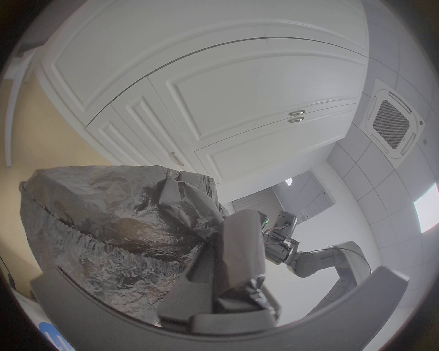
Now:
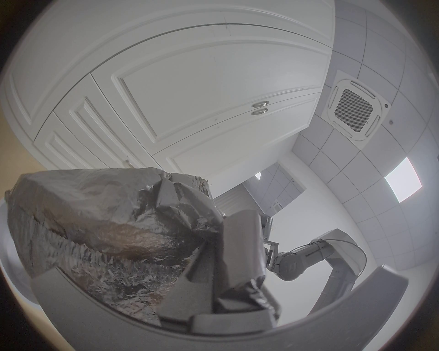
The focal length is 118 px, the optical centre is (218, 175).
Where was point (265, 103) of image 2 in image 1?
[302, 112]
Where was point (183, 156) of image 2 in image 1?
[221, 154]
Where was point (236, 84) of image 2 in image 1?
[275, 94]
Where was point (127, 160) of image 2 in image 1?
[173, 152]
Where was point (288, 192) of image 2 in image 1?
[317, 204]
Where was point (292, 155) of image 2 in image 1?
[327, 165]
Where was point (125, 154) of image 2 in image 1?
[172, 147]
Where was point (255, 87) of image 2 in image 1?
[293, 97]
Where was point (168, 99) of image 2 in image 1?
[214, 105]
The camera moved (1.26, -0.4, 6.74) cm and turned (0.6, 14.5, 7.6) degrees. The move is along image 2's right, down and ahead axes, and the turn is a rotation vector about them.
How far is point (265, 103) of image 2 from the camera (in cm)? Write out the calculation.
Same point in image 1: (302, 112)
Lens distortion: too large to triangulate
Estimated depth ≈ 54.8 cm
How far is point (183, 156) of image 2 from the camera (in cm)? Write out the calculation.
Same point in image 1: (221, 154)
Lens distortion: small
Without the rotation = (221, 154) rotated by (-0.6, -14.5, -7.6) degrees = (188, 156)
Shift in x = 188 − 183 = 5 px, too small to triangulate
Estimated depth ≈ 58.3 cm
